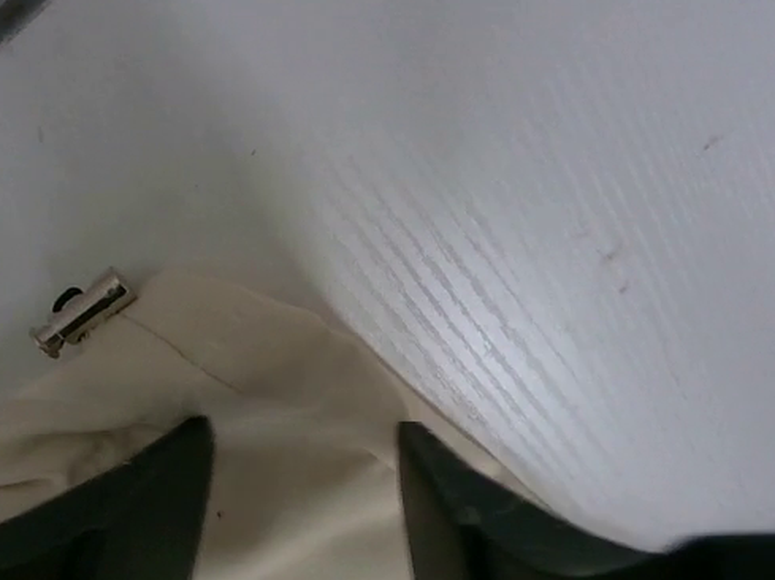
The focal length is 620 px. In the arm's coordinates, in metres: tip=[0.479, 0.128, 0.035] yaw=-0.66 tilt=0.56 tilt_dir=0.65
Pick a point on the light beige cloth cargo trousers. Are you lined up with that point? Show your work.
Light beige cloth cargo trousers: at (286, 390)
Where the gripper would land: (309, 421)
Error right in the picture ≈ -0.005 m
Error up in the picture ≈ 0.009 m
Picture right, in the arm's axes = (cos(yaw), sin(yaw)) = (cos(-0.66), sin(-0.66)) = (0.790, -0.613)
Picture up, in the arm's axes = (-sin(yaw), cos(yaw)) = (0.613, 0.790)
Move = error right · picture right + error up · picture up = -0.005 · (0.790, -0.613) + 0.009 · (0.613, 0.790) = (0.002, 0.010) m
New position = tip + move = (0.479, 0.128) + (0.002, 0.010) = (0.481, 0.138) m
Distance to move = √(0.002² + 0.010²) = 0.010 m
Lined up (within 0.02 m)? 0.010 < 0.02, so yes
